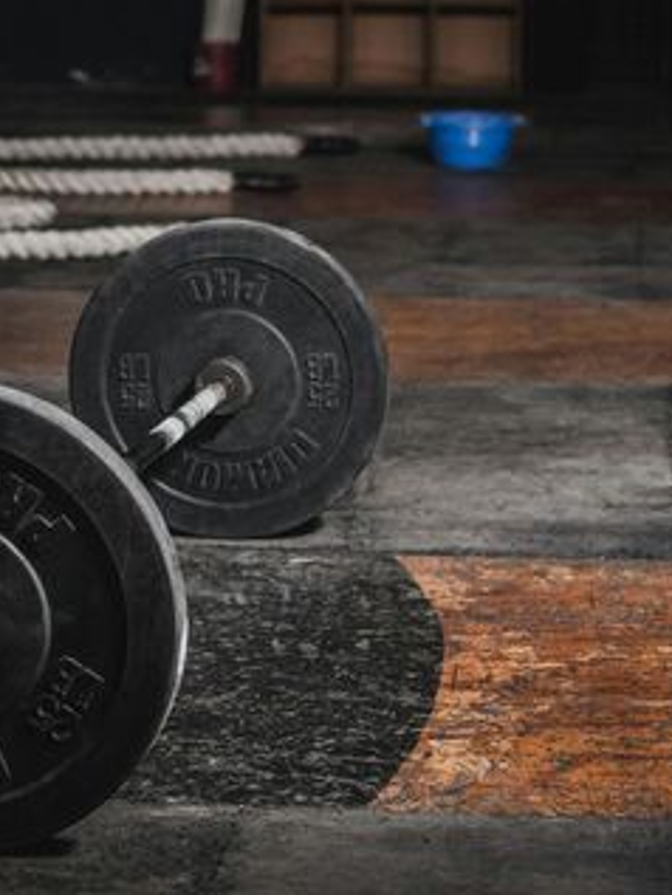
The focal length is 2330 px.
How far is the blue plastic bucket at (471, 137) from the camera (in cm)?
693.0
